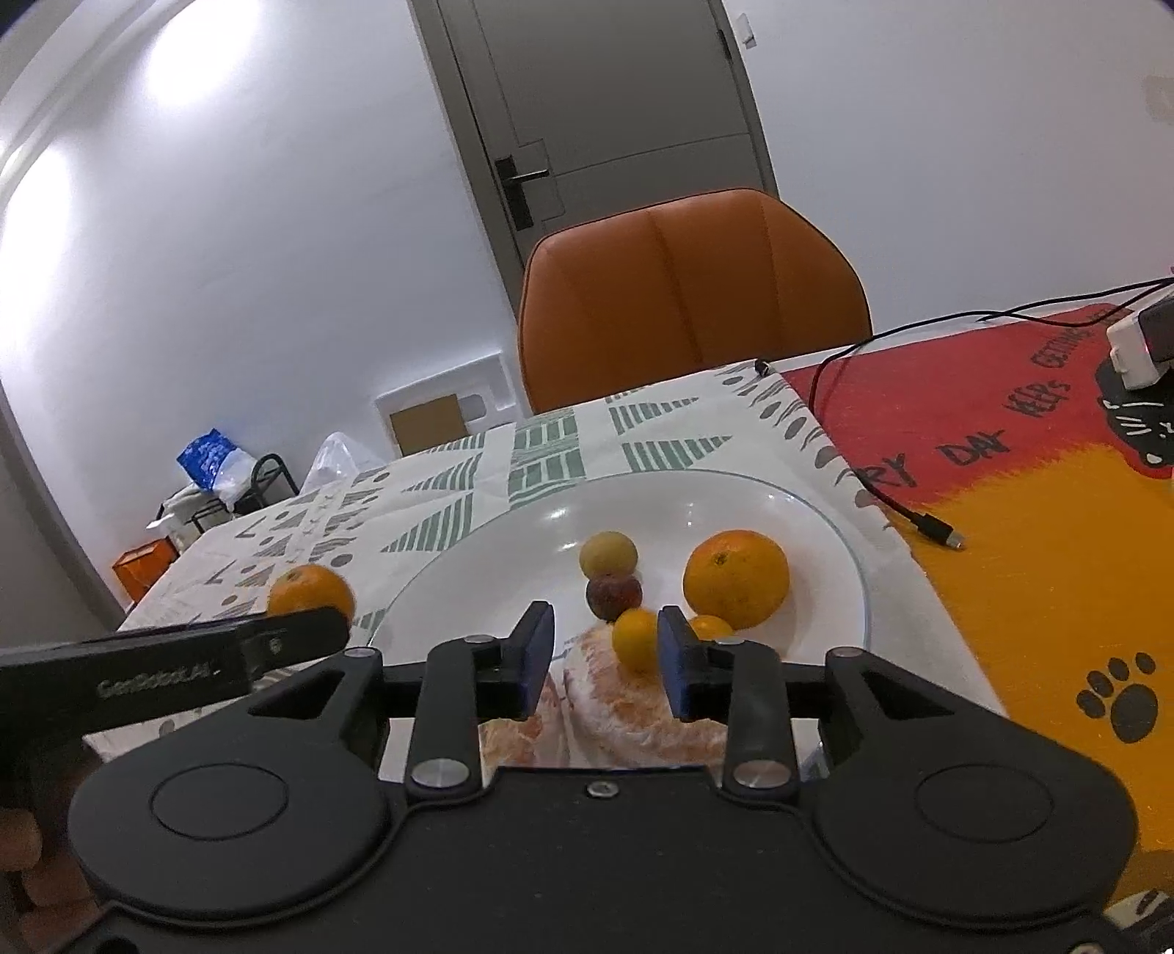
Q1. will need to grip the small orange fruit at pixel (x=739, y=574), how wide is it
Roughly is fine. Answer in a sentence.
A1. For the small orange fruit at pixel (x=739, y=574), the width is 4 cm.

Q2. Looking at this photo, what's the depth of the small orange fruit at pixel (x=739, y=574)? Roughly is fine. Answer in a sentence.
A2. Along the camera's viewing axis, the small orange fruit at pixel (x=739, y=574) is 20 cm out.

